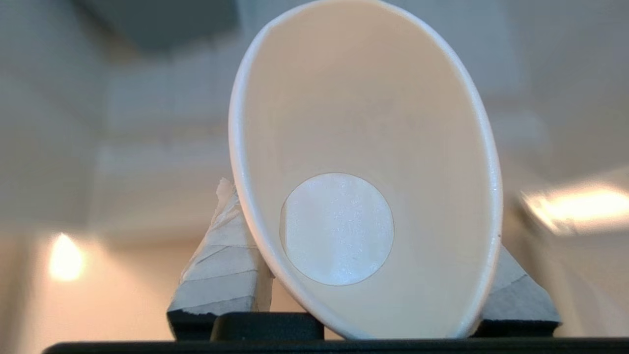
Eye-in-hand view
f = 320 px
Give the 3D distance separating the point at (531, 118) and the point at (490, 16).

85 millimeters

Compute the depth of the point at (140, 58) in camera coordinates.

237 millimeters

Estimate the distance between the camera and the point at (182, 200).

215 millimeters

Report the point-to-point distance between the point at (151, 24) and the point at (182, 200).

126 millimeters

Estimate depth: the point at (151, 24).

223 millimeters

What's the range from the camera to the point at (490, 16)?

236 millimeters

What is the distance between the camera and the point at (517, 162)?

215 millimeters

